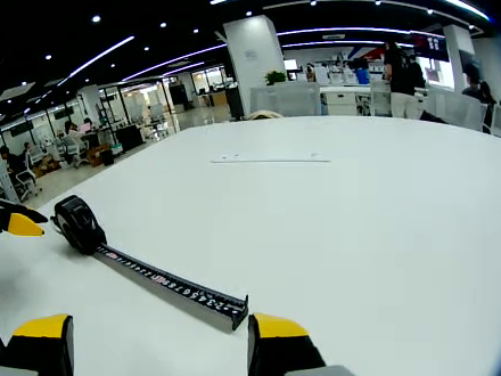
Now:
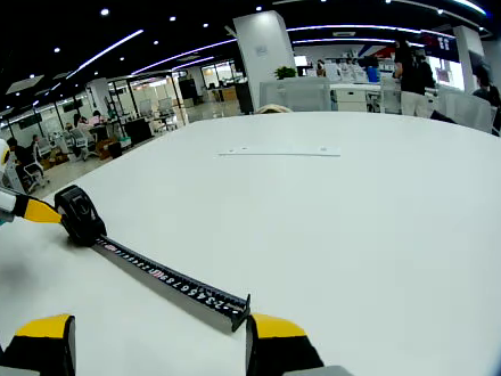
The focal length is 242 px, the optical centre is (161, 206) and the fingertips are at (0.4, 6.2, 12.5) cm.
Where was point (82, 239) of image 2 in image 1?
[83, 248]
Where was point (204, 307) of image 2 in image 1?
[205, 308]
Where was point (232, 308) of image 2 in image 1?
[232, 308]
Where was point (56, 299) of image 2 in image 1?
[57, 305]
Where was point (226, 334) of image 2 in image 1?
[226, 334]
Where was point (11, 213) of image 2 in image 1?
out of view
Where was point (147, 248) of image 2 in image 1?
[146, 254]
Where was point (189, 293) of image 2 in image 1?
[191, 296]
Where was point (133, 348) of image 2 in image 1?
[134, 350]
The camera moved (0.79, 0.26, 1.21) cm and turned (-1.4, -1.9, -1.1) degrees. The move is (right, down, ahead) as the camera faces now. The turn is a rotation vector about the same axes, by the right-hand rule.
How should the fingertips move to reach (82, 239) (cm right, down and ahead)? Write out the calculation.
Match in image 1: (83, 248)
Lens distortion: small
With the camera's turn undone = (83, 248) rotated by (1.4, 1.9, 1.1) degrees = (91, 240)
Disparity in x = 91 − 82 = 9 px, too small to triangulate
Estimated depth ≈ 34.6 cm
Right of the camera ≈ -11.8 cm
Down from the camera ≈ 5.0 cm
From the fingertips = (right, down, depth) − fingertips = (-11.8, 5.0, 34.6) − (0.4, 6.2, 12.5) = (-12.2, -1.2, 22.1) cm
Would closing now pinch that exact spot? no
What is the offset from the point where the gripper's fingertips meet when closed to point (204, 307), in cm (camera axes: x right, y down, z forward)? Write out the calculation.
Match in image 1: (205, 308)
Lens distortion: small
With the camera's turn undone = (205, 308) rotated by (1.4, 1.9, 1.1) degrees = (211, 303)
Disparity in x = 211 − 204 = 7 px, too small to triangulate
Estimated depth ≈ 18.7 cm
Right of the camera ≈ 3.6 cm
Down from the camera ≈ 8.4 cm
From the fingertips = (right, down, depth) − fingertips = (3.6, 8.4, 18.7) − (0.4, 6.2, 12.5) = (3.2, 2.2, 6.2) cm
Would closing now pinch that exact spot? no
